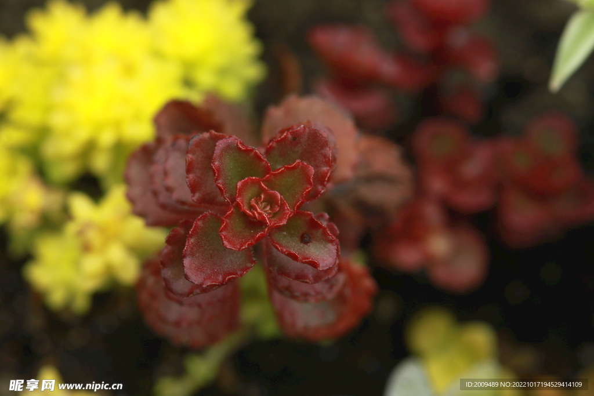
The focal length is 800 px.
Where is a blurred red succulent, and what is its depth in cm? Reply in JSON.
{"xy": [435, 247], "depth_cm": 19.0}
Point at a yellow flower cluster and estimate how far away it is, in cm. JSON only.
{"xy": [91, 250], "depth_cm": 16.5}
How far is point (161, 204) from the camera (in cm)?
13.5
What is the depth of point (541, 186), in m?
0.190
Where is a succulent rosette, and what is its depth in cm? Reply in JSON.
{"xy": [240, 219], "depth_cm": 12.4}
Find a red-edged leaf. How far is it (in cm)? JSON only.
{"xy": [328, 311], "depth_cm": 14.4}
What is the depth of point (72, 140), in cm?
17.1
